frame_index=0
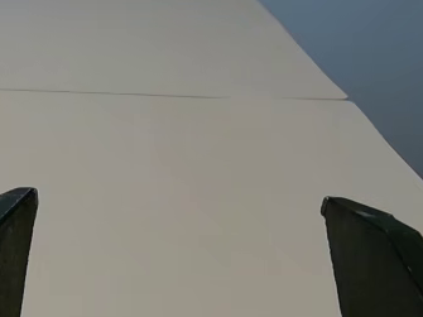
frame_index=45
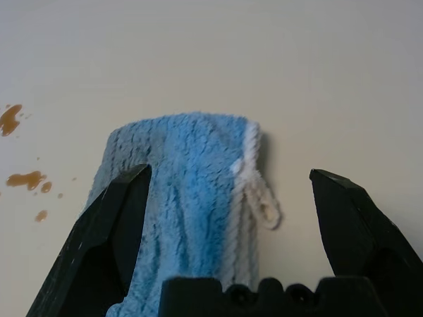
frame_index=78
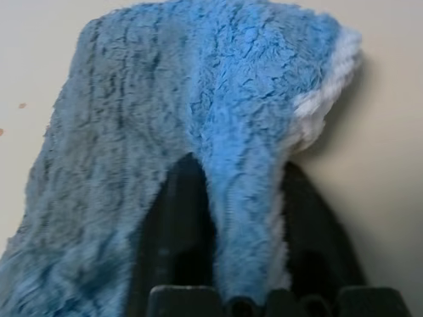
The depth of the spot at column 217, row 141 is 10.2 cm.
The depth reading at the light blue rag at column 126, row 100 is 12.2 cm.
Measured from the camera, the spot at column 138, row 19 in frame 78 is 13.0 cm away.
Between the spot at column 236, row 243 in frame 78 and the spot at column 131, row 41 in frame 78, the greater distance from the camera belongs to the spot at column 131, row 41 in frame 78.
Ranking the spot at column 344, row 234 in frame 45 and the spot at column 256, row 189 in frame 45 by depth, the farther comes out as the spot at column 256, row 189 in frame 45.
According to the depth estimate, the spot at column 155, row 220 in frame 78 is 8.8 cm from the camera.
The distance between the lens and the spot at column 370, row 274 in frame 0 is 10.4 cm.
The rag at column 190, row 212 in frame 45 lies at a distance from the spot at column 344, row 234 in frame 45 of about 9.7 cm.
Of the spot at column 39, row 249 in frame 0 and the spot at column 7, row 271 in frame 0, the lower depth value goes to the spot at column 7, row 271 in frame 0.
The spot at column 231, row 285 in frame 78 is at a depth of 8.4 cm.
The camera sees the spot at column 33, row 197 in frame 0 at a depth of 11.4 cm.
